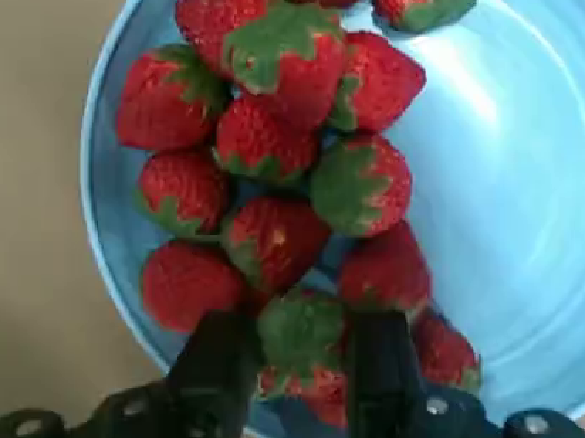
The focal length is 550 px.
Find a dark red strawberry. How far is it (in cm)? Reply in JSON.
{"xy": [382, 80], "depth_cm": 15.7}
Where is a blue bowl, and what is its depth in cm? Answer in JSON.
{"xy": [558, 139], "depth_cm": 18.7}
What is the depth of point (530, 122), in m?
0.186
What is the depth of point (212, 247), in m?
0.178
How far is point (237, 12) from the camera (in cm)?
15.3
